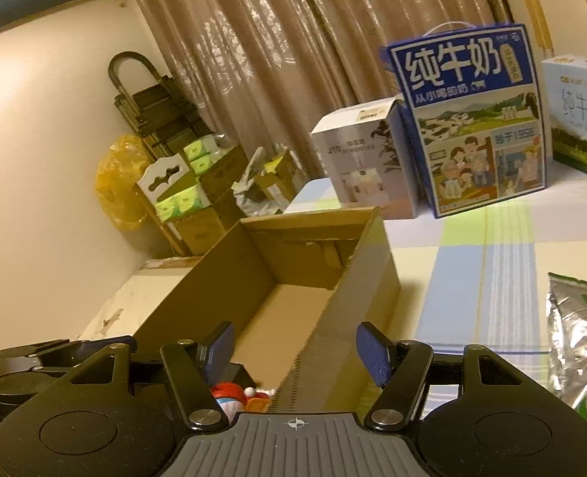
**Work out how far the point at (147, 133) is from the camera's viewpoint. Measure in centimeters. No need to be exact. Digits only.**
158

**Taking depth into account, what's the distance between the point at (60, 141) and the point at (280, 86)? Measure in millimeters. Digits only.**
1235

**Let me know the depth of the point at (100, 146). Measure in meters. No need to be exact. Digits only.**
1.42

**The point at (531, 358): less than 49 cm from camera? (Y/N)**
Y

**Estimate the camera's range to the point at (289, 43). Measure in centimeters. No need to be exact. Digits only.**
135

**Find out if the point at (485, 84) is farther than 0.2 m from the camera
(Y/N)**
Y

